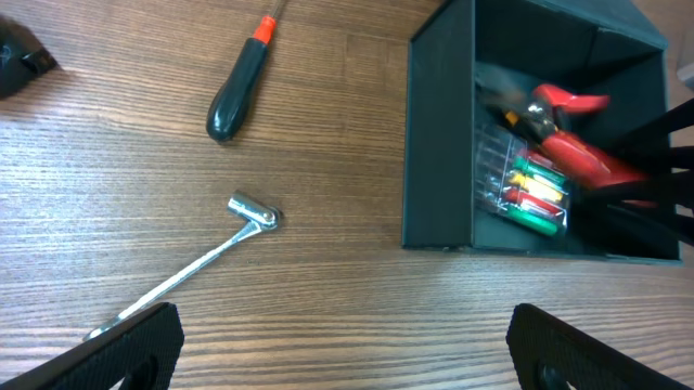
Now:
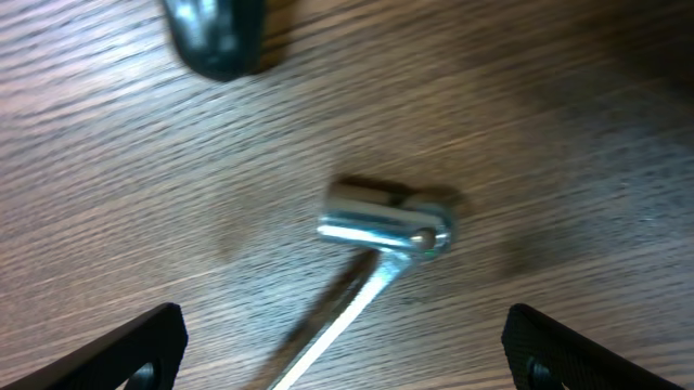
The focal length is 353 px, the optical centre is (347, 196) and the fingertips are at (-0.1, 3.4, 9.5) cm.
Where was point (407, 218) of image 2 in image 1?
[263, 208]
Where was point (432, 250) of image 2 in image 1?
[270, 223]
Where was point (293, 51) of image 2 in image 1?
[240, 144]
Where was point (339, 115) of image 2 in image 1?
[249, 170]
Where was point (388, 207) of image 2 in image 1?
[257, 204]
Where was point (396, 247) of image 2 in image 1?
[256, 219]
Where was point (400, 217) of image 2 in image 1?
[260, 207]
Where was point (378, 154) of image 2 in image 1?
[258, 189]
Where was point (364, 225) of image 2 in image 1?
[245, 207]
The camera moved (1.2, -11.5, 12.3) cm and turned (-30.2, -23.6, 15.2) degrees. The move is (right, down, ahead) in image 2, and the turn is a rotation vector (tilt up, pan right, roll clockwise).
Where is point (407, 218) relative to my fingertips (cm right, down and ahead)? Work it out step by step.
Same point in image 1: (263, 208)
Lens distortion: small
Corrected for the turn = (263, 208) rotated by (30.2, 23.6, -15.2) degrees = (390, 11)
Shift in y = 11 - 218 = -207 px
Pixels from centre = 11 - 196 = -185 px
Depth = (focal length × move down - pixels from centre × move ahead) / shift = (353 × (-11.5) - (-185) × 12.3) / (-207) = (-4059.5 - (-2275.5)) / (-207) = -1784 / (-207) = 8.6 cm
Right of the camera = (x - centre x) × depth / focal length = (407 - 347) × 8.6 / 353 = 1.5 cm
Down from the camera = (y - centre y) × depth / focal length = (218 - 196) × 8.6 / 353 = 0.5 cm
Offset = (right, down, depth) - fingertips = (1.5, 0.5, 8.6) - (-0.1, 3.4, 9.5) = (1.6, -2.9, -0.9) cm
Between the fingers? no
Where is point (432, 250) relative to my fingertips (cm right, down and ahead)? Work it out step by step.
Same point in image 1: (270, 223)
Lens distortion: small
Corrected for the turn = (270, 223) rotated by (30.2, 23.6, -15.2) degrees = (402, 26)
Shift in y = 26 - 250 = -224 px
Pixels from centre = 26 - 196 = -170 px
Depth = (focal length × move down - pixels from centre × move ahead) / shift = (353 × (-11.5) - (-170) × 12.3) / (-224) = (-4059.5 - (-2091)) / (-224) = -1968.5 / (-224) = 8.8 cm
Right of the camera = (x - centre x) × depth / focal length = (432 - 347) × 8.8 / 353 = 2.1 cm
Down from the camera = (y - centre y) × depth / focal length = (250 - 196) × 8.8 / 353 = 1.3 cm
Offset = (right, down, depth) - fingertips = (2.1, 1.3, 8.8) - (-0.1, 3.4, 9.5) = (2.2, -2.1, -0.7) cm
Between the fingers? no
